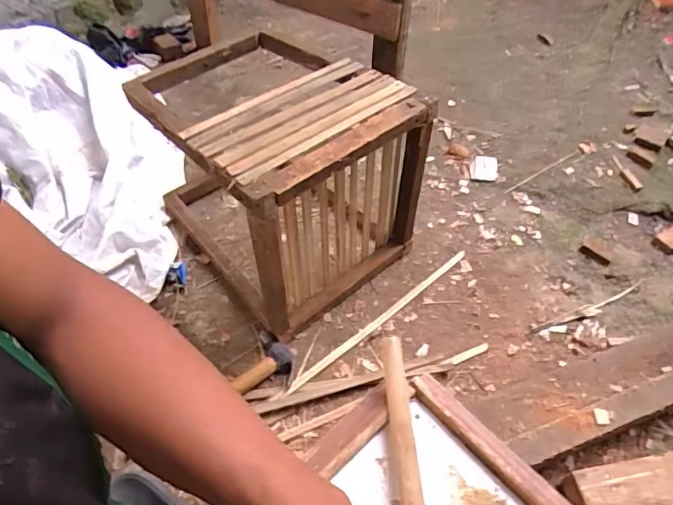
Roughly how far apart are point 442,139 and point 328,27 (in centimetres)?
48.5

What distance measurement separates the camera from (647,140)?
3.638ft

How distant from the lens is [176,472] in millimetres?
311

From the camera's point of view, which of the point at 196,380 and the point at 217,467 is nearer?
the point at 217,467

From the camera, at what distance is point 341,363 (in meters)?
0.743

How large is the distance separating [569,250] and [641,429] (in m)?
0.323

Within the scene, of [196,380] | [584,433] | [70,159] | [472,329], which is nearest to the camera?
[196,380]

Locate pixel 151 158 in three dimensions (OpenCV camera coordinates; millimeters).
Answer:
(-351, -179, 952)

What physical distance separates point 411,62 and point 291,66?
326mm

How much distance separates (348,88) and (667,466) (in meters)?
0.627

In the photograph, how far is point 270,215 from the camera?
55.8 cm

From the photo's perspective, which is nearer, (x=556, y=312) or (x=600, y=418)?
(x=600, y=418)

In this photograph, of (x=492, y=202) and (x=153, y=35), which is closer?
(x=492, y=202)

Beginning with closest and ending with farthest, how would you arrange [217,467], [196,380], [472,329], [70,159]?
[217,467] → [196,380] → [472,329] → [70,159]

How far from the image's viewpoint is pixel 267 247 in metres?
0.585

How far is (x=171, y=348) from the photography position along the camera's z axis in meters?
0.323

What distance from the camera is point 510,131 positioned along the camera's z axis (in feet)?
3.665

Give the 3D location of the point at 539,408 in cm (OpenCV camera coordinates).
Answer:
(26.6, 20.4, 66.1)

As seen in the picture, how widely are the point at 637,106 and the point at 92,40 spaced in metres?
1.295

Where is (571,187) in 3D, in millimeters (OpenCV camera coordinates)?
(471, -130, 1014)

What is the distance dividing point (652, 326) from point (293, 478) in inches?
28.73

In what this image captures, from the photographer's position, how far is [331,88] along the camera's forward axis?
692 mm

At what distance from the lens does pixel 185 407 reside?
12.11 inches
